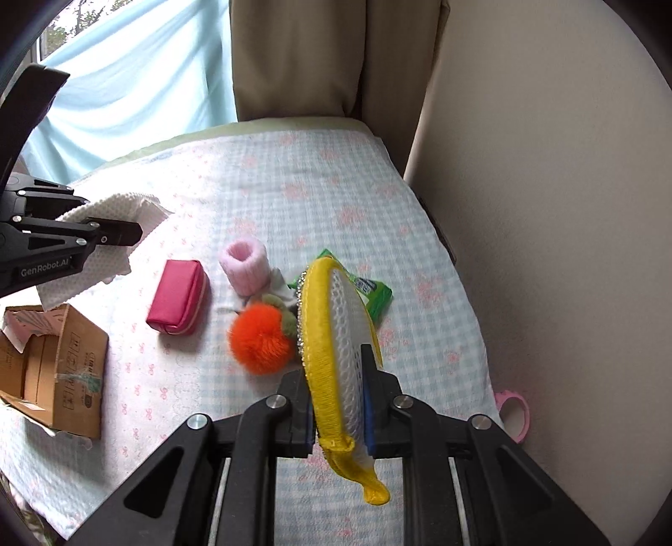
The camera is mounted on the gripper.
[INFO] true distance the point at (x=544, y=405) to the point at (x=339, y=481): 374 mm.
[INFO] depth reading for the point at (x=208, y=338): 292 mm.
[INFO] how much farther the point at (x=374, y=111) is than the point at (x=513, y=434): 307 mm.
[INFO] the point at (x=339, y=481) camera range: 212 mm.
[INFO] the point at (x=544, y=405) depth from viewpoint: 306 mm.
[INFO] the point at (x=500, y=103) ↔ the point at (x=305, y=180) distance: 421 mm.
[INFO] distance from camera to the point at (x=500, y=103): 322 mm.
